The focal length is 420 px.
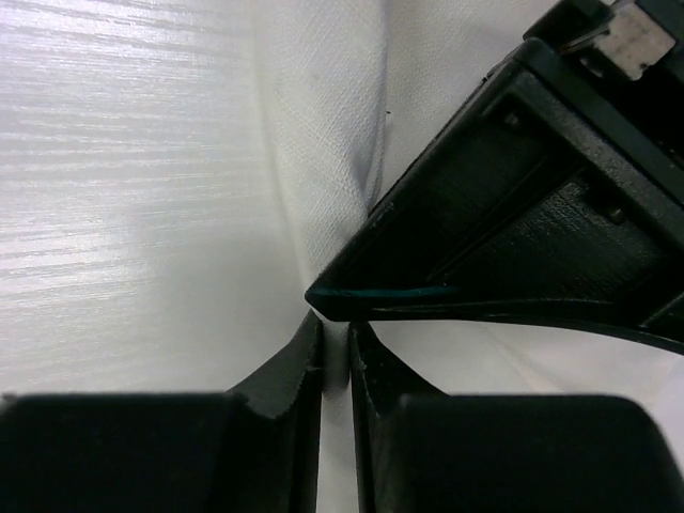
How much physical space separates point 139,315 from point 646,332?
5.48 inches

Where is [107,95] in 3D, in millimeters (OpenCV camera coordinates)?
(-66, -46, 117)

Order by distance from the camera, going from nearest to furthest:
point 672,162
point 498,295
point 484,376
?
point 672,162 < point 498,295 < point 484,376

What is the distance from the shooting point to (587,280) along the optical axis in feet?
0.320

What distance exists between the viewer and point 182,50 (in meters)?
0.120

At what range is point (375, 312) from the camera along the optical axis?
0.390 feet

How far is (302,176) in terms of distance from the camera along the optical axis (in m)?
0.133

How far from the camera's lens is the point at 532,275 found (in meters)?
0.101

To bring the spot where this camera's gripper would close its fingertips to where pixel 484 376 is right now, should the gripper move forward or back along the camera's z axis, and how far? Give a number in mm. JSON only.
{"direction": "forward", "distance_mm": 37}

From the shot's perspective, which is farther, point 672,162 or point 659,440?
point 672,162

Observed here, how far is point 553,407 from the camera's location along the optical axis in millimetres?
34

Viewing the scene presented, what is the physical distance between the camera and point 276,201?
139 mm

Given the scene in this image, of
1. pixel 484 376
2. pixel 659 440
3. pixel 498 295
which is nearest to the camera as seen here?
pixel 659 440

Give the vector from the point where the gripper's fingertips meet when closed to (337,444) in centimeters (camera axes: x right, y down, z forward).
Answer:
(0.1, 5.3, 1.5)

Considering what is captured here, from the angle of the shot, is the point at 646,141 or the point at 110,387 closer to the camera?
the point at 646,141

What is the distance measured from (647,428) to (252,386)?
0.215ft

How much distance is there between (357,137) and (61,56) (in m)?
0.084

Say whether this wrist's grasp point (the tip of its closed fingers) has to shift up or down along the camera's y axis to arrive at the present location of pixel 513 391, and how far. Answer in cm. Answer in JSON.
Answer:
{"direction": "down", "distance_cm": 4.2}

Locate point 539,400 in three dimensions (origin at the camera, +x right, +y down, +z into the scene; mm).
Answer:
(16, 12, 34)

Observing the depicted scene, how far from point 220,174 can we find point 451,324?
107 mm

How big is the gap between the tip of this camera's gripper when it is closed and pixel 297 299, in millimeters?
14

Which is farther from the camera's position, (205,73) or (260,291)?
(260,291)

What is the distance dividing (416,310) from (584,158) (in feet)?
0.180

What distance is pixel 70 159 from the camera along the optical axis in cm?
11.7

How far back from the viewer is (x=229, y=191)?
0.133m

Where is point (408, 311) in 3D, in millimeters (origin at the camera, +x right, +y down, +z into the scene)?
(19, 15, 115)

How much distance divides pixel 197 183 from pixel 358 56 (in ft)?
0.206
